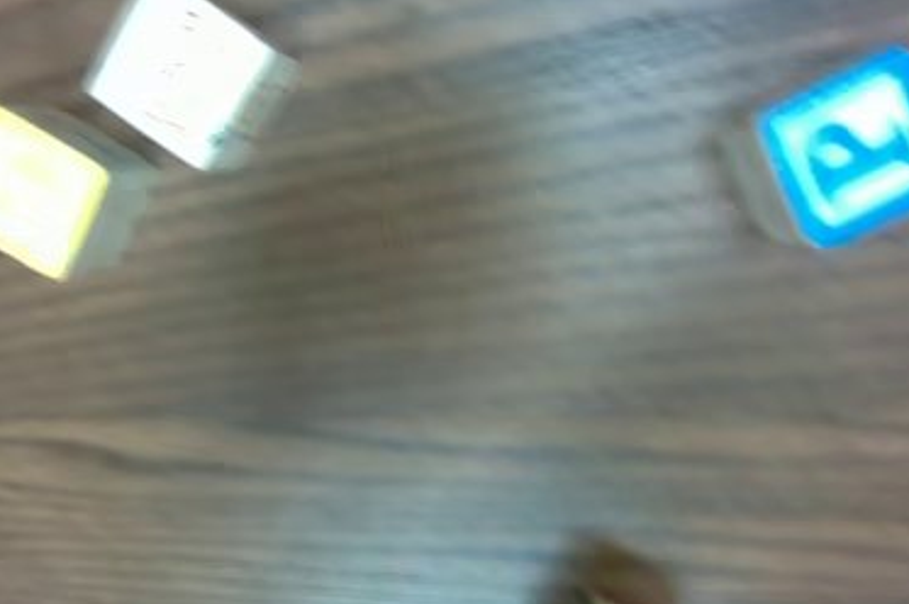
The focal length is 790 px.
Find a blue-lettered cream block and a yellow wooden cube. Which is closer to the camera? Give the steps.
Blue-lettered cream block: pixel (844, 157), depth: about 15.1 cm
Yellow wooden cube: pixel (47, 191), depth: about 17.4 cm
Compare the depths: 15.1 < 17.4
Closer to the camera: blue-lettered cream block
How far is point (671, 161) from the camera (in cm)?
18.5
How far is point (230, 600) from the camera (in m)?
0.23
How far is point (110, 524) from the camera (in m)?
0.23
